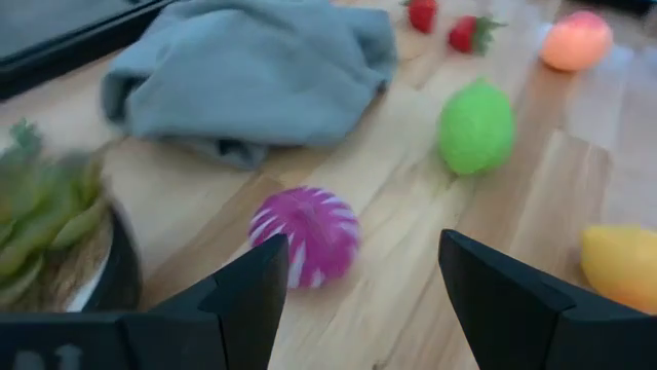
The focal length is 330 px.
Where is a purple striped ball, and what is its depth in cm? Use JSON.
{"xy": [306, 233], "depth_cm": 15.1}
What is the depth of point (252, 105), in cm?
20.2
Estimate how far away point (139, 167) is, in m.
0.220
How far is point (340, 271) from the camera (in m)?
0.160
